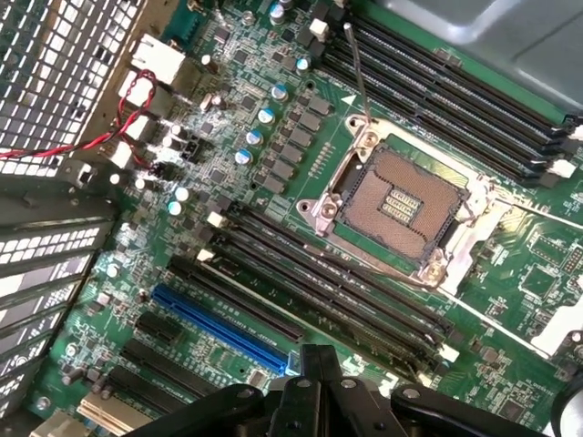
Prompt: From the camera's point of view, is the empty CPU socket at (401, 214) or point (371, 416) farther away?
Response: The empty CPU socket at (401, 214).

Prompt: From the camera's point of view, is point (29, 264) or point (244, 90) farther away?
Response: Point (244, 90).

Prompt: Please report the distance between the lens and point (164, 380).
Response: 220 mm.

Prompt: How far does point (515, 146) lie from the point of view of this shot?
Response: 197 mm.

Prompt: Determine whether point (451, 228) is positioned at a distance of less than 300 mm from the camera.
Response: Yes.

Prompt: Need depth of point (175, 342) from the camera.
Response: 222 mm.

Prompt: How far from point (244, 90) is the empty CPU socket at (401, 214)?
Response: 116 mm.

